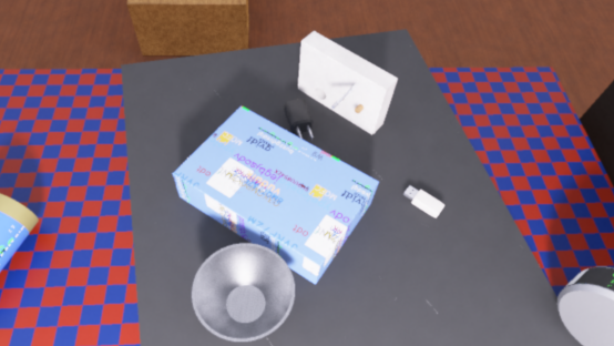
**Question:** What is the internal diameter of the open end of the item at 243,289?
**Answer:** About 83 millimeters

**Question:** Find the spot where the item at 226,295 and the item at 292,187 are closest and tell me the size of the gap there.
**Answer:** About 11 millimeters

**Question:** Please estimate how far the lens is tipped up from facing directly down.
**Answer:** About 35°

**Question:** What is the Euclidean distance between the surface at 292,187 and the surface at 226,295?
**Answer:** About 119 millimeters

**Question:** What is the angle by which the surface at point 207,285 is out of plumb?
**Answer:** About 31°

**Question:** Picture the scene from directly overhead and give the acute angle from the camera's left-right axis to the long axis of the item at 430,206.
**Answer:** About 37°

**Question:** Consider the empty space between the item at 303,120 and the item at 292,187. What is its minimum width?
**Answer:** About 21 millimeters

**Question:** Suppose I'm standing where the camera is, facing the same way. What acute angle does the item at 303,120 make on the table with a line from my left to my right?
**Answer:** About 74°

